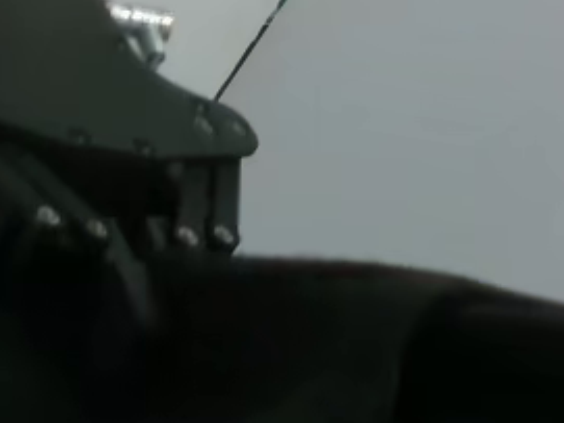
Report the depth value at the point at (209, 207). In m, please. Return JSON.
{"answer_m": 0.273}
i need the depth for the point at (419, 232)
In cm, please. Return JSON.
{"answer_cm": 79.3}
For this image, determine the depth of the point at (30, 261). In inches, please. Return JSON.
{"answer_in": 9.5}
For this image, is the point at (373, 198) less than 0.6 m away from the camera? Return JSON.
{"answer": false}
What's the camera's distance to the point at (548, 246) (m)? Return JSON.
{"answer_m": 0.735}
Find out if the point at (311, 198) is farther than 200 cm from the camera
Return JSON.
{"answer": false}
